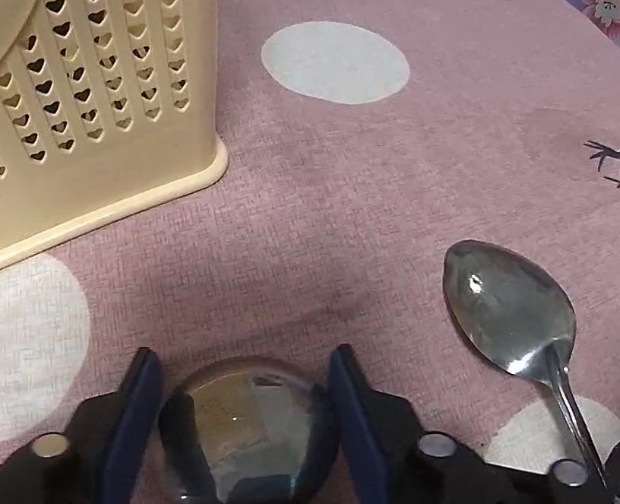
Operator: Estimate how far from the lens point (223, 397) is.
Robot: 10.8 centimetres.
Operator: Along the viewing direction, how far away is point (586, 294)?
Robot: 15.1 centimetres.
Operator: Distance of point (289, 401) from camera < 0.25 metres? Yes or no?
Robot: Yes.
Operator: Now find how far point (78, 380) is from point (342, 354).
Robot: 7.4 centimetres.
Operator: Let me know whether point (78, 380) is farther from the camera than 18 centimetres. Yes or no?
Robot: No.
